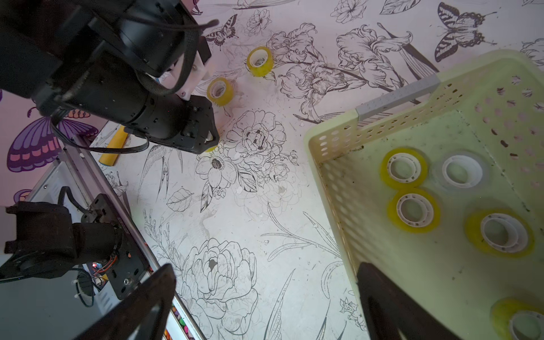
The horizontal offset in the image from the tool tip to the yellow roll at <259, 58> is 2 centimetres left.
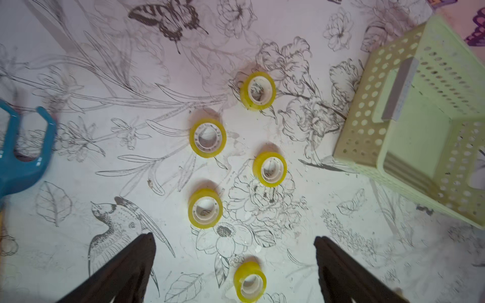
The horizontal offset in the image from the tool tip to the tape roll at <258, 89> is 3 centimetres right.
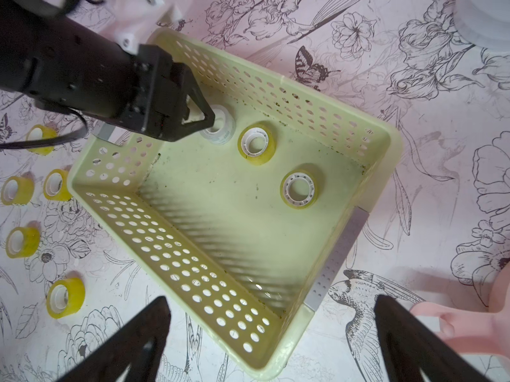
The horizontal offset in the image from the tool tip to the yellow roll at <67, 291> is 31 centimetres left.
